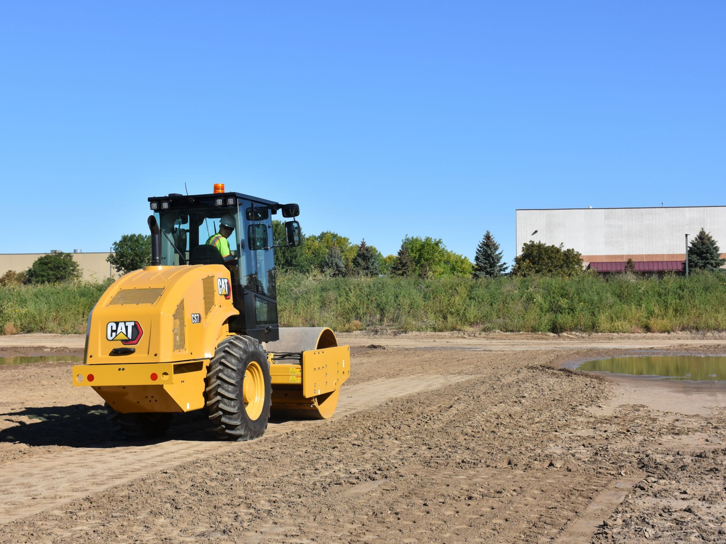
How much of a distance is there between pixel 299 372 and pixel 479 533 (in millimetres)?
4877

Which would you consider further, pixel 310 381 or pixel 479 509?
pixel 310 381

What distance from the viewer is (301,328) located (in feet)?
36.2

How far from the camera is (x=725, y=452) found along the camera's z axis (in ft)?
26.8

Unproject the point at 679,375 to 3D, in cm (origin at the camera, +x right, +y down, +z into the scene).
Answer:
(701, 231, 1674)

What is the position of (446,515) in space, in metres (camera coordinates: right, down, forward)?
(0.65, 1.89, 5.82)

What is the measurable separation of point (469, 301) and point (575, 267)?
3697cm

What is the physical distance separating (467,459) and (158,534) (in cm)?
364

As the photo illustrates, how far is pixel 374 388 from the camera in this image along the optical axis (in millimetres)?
14753

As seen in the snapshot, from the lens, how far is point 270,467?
297 inches

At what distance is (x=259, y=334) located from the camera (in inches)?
399

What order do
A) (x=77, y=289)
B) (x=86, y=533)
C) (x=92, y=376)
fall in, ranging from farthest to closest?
1. (x=77, y=289)
2. (x=92, y=376)
3. (x=86, y=533)

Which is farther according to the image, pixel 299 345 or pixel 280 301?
pixel 280 301

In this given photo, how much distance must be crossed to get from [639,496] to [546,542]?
5.37 feet

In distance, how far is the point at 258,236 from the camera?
10.1 m

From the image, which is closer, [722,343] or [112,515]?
[112,515]

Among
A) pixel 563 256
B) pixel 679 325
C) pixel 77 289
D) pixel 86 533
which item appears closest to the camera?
pixel 86 533

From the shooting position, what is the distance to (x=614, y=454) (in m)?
8.16

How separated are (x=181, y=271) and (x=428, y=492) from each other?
13.0 feet

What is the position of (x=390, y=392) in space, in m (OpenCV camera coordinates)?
(0.51, 2.26, 13.98)

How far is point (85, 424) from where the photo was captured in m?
10.7

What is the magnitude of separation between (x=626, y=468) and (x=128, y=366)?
5.23 metres

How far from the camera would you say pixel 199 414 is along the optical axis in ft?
38.5
